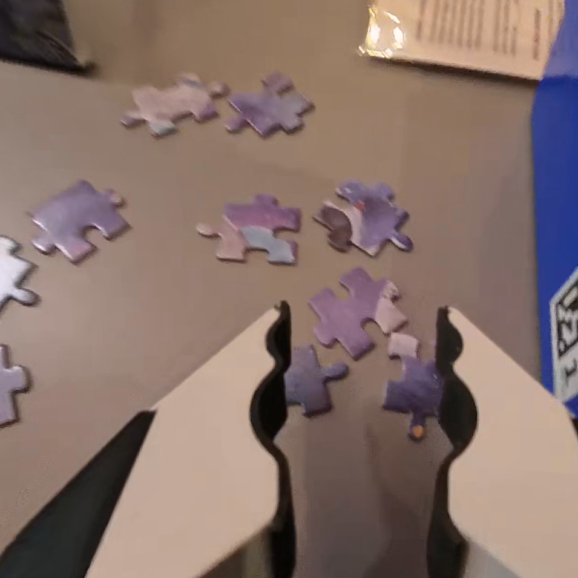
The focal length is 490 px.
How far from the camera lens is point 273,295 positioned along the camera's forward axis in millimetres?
201

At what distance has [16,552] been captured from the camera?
0.229 feet

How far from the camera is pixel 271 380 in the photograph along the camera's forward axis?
0.101m

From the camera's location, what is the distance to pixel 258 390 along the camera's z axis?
0.098 m

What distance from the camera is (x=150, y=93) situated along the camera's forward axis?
0.255 m

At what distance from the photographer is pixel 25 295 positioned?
0.691 feet

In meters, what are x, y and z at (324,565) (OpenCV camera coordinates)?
(0.012, 0.094, 0.152)

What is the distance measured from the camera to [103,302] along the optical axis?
20.6 centimetres

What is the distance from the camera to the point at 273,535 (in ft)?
0.220

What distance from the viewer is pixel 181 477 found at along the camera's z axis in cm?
7.9
